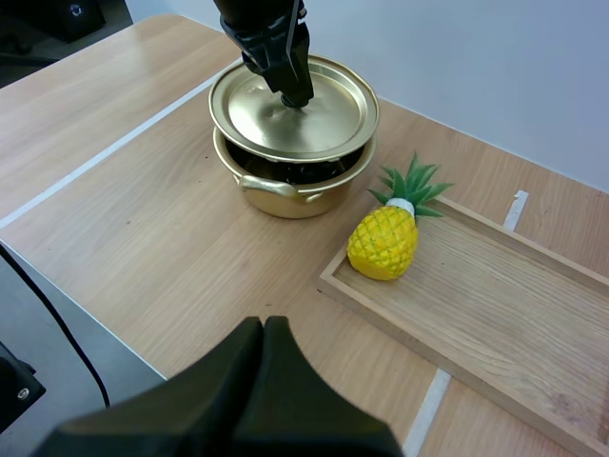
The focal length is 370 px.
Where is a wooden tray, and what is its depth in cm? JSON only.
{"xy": [504, 313], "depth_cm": 33.8}
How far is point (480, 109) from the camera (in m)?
0.463
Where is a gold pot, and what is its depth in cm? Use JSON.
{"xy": [299, 205], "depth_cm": 35.8}
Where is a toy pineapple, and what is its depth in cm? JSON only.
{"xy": [382, 248], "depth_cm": 31.0}
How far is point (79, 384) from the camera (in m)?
0.960
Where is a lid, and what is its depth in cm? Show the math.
Position in the image: (339, 119)
Edges: (214, 119), (377, 101)
Apparent span = √((377 - 214)² + (119 - 101)²) = 164 px
Physical span ≈ 16.8 cm
Distance = focal length · physical span / apparent span = 370 · 16.8 / 164 = 37.9 cm
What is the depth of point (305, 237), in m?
0.390
